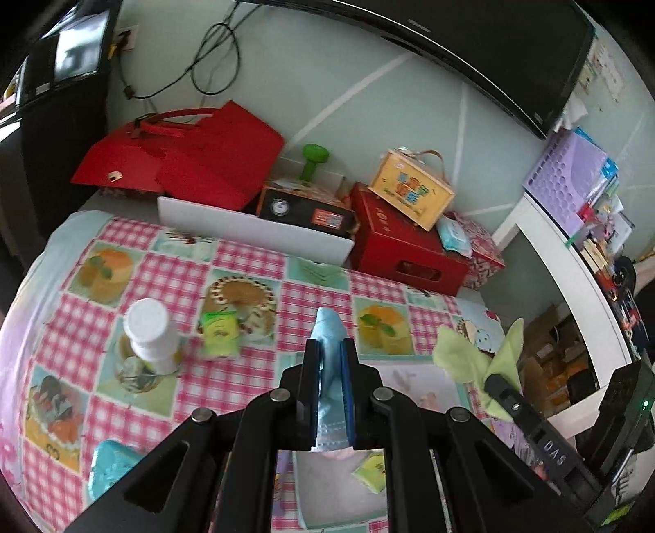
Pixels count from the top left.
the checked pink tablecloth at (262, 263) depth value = 16.7 in.
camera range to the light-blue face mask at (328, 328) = 5.1 in.
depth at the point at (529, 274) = 40.1 in.
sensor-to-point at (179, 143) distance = 13.9 in.
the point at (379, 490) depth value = 9.0 in.
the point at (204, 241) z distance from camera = 16.1 in.
